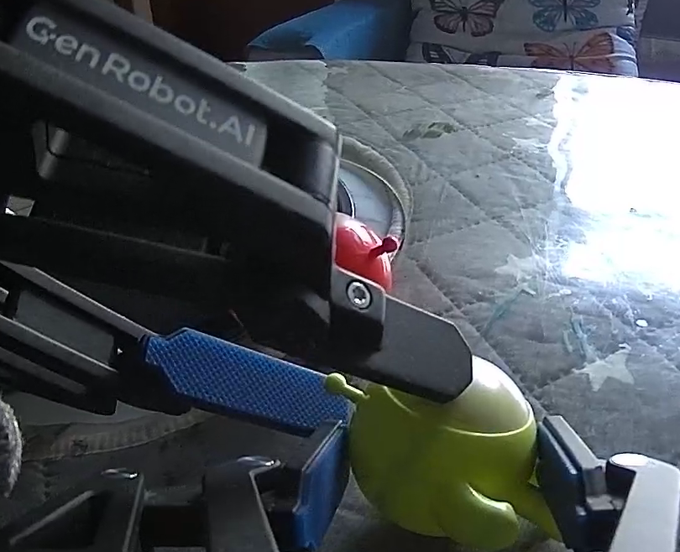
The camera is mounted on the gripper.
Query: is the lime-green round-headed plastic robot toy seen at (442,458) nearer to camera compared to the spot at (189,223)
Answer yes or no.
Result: no
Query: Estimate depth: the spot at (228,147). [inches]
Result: Looks like 3.2in.
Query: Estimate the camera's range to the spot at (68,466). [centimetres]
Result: I'd say 20.0cm.
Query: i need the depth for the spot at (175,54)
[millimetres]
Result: Roughly 76mm.
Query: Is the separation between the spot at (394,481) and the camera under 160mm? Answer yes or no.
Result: yes
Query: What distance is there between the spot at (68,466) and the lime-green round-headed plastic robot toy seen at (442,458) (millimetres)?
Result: About 145mm, straight-line.
